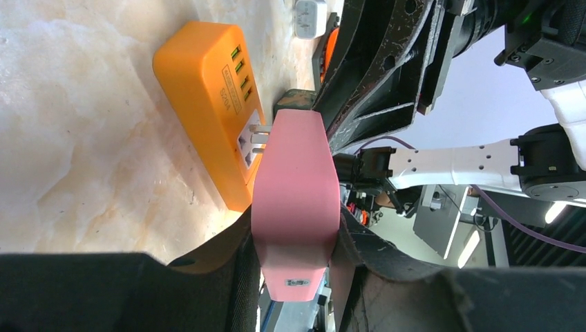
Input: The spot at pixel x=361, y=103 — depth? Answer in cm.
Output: Around 19.7cm.
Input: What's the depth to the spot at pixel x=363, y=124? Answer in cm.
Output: Somewhere near 22.1cm.
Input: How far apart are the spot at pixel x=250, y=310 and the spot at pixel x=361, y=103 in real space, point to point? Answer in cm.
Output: Estimated: 14.7cm.
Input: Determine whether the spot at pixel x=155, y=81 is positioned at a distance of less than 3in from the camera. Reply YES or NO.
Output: NO
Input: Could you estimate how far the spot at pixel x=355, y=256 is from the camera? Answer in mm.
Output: 78mm or so.
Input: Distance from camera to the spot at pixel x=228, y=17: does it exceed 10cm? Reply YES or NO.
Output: YES
